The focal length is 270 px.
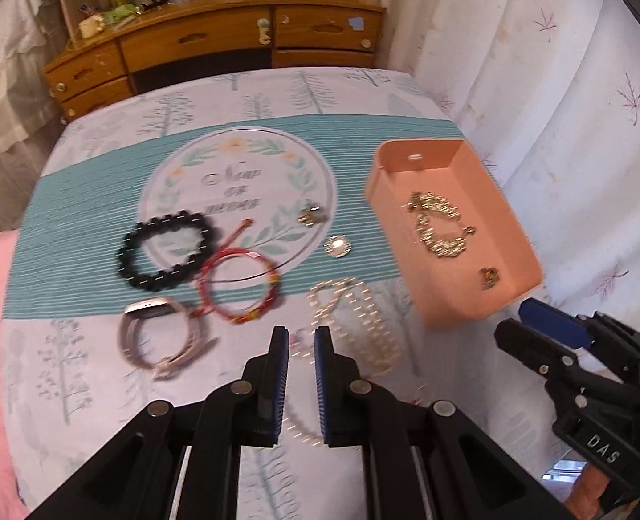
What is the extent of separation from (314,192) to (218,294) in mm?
132

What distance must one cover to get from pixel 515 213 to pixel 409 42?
1.788 feet

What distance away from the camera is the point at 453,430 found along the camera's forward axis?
5.6cm

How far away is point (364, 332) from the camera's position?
0.677 feet

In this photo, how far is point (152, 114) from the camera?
31.0 centimetres

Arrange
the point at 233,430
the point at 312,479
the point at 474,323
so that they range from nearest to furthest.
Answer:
the point at 233,430
the point at 312,479
the point at 474,323

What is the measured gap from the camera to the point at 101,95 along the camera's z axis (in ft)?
1.96

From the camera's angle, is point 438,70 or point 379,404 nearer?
point 379,404

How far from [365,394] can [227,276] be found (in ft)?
0.56

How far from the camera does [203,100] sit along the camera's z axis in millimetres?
327

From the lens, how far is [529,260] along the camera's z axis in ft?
0.69

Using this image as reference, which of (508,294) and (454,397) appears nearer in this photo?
(454,397)

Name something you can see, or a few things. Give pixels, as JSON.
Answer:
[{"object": "pale curtain", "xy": [577, 113]}, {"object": "pearl necklace", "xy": [355, 318]}, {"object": "black bead bracelet", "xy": [163, 251]}]

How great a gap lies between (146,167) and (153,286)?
6.39 inches

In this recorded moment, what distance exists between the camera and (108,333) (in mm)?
179

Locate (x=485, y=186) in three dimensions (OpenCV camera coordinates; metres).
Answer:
(0.180, -0.079, 0.250)

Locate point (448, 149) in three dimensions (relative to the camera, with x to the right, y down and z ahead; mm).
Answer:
(148, -125, 268)

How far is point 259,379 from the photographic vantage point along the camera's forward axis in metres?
0.08
